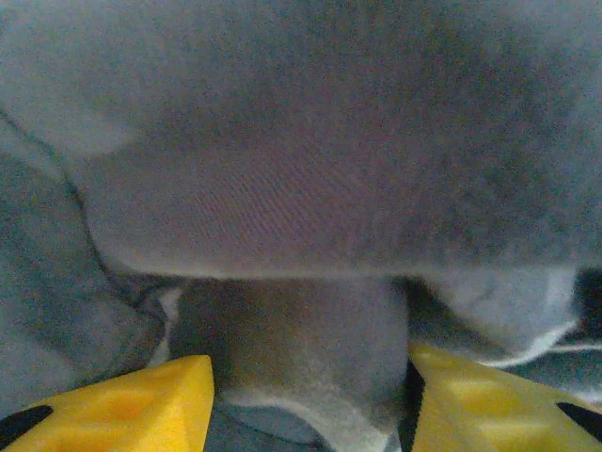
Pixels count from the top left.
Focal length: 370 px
- How far does point column 499, row 402 sit from the t-shirt at column 310, row 187 in inches? No need to be exact.
- 2 inches
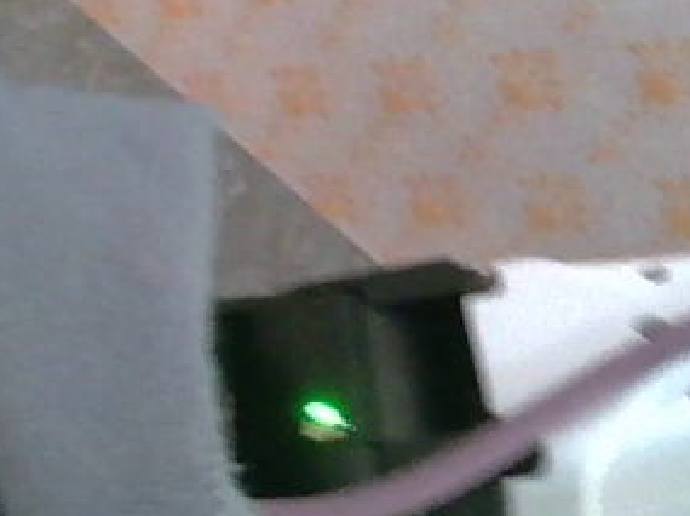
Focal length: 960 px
- How far does point column 575, row 86 sit from point column 611, row 478 in inches? No need to be exact.
- 20 inches
